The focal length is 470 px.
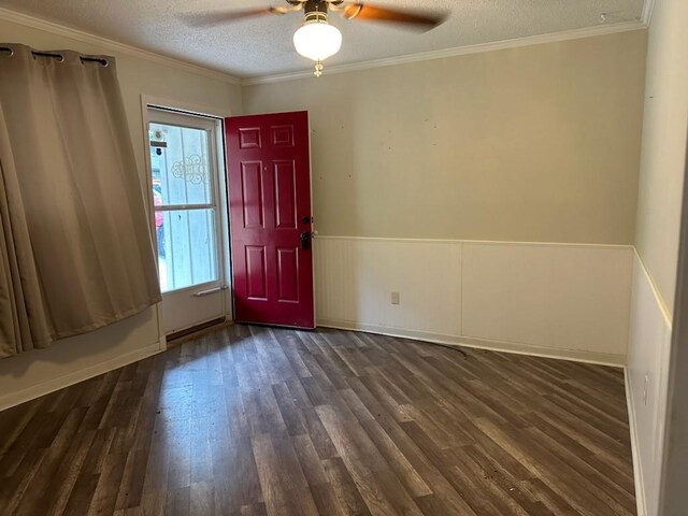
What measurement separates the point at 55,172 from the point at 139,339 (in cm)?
146

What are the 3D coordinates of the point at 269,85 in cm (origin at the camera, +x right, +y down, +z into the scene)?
(-73, -169, 462)

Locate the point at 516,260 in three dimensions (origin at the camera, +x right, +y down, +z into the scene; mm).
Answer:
(1360, 21, 3719)

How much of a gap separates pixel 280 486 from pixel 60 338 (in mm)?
1885

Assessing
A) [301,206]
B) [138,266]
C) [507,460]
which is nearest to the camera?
[507,460]

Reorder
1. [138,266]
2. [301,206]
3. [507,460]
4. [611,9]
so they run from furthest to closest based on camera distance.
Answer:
[301,206] → [138,266] → [611,9] → [507,460]

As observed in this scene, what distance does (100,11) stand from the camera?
9.50 feet

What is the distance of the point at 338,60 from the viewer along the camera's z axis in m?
4.07

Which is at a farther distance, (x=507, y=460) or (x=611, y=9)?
(x=611, y=9)

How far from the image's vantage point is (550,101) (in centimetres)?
350

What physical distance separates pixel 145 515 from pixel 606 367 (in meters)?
3.15

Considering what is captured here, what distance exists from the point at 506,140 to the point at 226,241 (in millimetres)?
2824

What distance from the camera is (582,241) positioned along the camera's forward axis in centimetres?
351

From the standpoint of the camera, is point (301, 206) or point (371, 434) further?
point (301, 206)

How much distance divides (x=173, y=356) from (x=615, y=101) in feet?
12.6

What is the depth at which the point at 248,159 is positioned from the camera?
4.48 metres

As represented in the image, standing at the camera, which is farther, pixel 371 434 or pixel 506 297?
pixel 506 297

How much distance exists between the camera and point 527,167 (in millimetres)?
3617

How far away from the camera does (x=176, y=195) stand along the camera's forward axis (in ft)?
14.2

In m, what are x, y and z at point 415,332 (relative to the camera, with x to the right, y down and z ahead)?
(0.64, 0.67, 4.20)

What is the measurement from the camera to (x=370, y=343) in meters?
4.10

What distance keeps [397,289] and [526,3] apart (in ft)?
7.77

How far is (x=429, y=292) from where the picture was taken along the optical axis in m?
4.09
